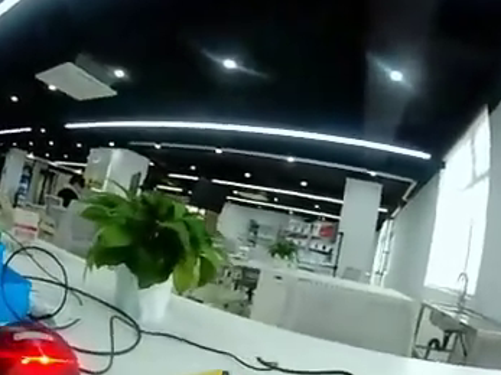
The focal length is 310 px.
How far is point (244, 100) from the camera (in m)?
3.558
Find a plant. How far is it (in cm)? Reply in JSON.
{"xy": [149, 234], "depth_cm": 61.8}
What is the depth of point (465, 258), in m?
2.450
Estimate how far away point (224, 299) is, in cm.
404.6
